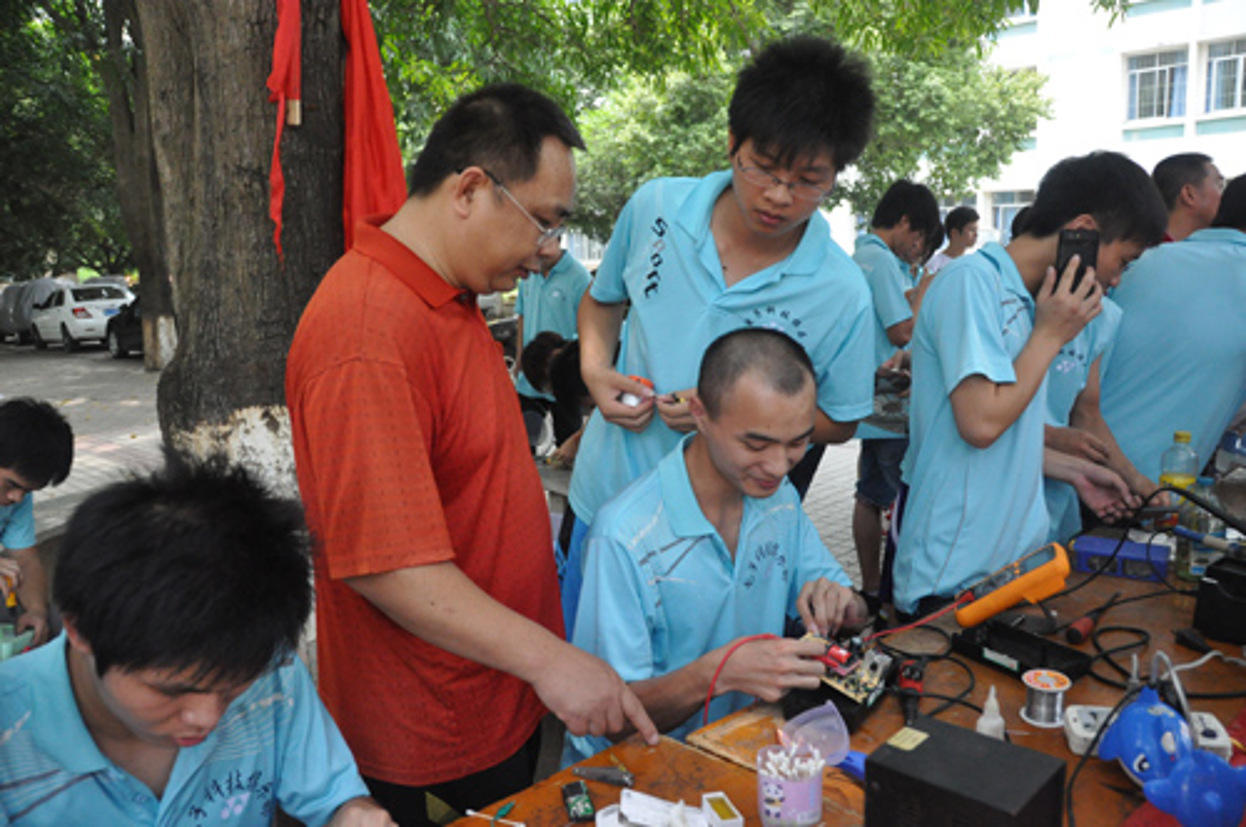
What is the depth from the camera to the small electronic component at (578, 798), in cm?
148.8
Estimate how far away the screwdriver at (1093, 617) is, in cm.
216.6
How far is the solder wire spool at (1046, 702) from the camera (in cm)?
180.1
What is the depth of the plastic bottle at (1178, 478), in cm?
310.2
